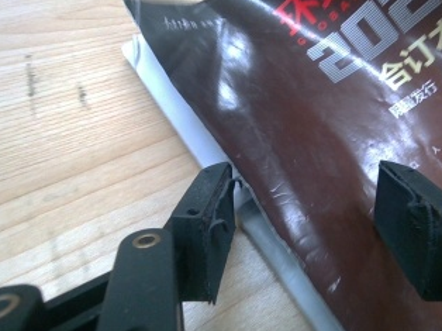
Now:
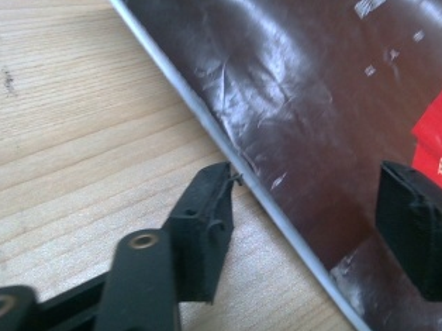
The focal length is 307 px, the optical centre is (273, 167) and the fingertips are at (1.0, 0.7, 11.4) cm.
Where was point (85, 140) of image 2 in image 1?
[150, 149]
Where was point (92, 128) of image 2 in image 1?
[155, 138]
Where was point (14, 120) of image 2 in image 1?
[89, 131]
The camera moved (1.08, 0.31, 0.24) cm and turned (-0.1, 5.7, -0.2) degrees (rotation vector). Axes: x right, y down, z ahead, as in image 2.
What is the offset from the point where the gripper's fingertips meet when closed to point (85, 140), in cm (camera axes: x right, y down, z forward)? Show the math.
Same point in image 1: (150, 149)
Lens distortion: small
Without the rotation = (150, 149) rotated by (0.1, -5.7, 0.2) degrees = (113, 147)
Disparity in x = 113 - 85 = 28 px
Pixels from centre = 113 - 273 = -160 px
Depth = (focal length * move right - pixels from centre * move ahead) / disparity = (307 * 1.08 - (-160) * 0.24) / 28 = (331.56 - (-38.4)) / 28 = 369.96 / 28 = 13.2 cm
Right of the camera = (x - centre x) * depth / focal length = (85 - 273) * 13.2 / 307 = -8.1 cm
Down from the camera = (y - centre y) * depth / focal length = (140 - 167) * 13.2 / 307 = -1.2 cm
Offset = (right, down, depth) - fingertips = (-8.1, -1.2, 13.2) - (1.0, 0.7, 11.4) = (-9.1, -1.9, 1.8) cm
Between the fingers? no
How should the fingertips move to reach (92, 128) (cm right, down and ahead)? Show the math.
Same point in image 1: (155, 138)
Lens distortion: small
Without the rotation = (155, 138) rotated by (0.1, -5.7, 0.2) degrees = (119, 136)
Disparity in x = 119 - 92 = 27 px
Pixels from centre = 119 - 273 = -154 px
Depth = (focal length * move right - pixels from centre * move ahead) / disparity = (307 * 1.08 - (-154) * 0.24) / 27 = (331.56 - (-36.96)) / 27 = 368.52 / 27 = 13.6 cm
Right of the camera = (x - centre x) * depth / focal length = (92 - 273) * 13.6 / 307 = -8.0 cm
Down from the camera = (y - centre y) * depth / focal length = (128 - 167) * 13.6 / 307 = -1.7 cm
Offset = (right, down, depth) - fingertips = (-8.0, -1.7, 13.6) - (1.0, 0.7, 11.4) = (-9.0, -2.4, 2.2) cm
Between the fingers? no
